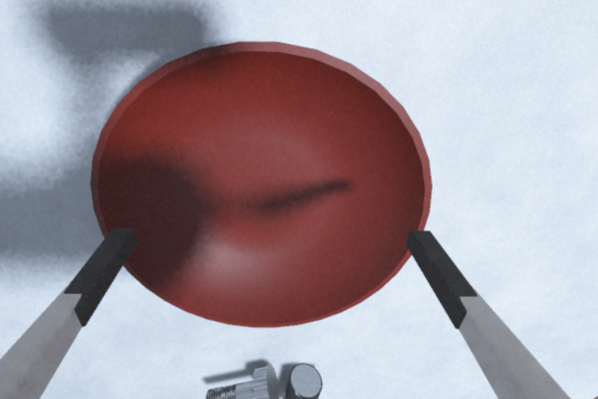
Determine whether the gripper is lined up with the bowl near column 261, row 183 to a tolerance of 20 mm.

yep

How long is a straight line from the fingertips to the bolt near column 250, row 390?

185 mm

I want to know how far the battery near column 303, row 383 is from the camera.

223 mm

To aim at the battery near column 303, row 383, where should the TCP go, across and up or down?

right 24 mm, then down 174 mm

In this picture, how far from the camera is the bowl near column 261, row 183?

154 mm

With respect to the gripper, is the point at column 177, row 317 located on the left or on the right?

left

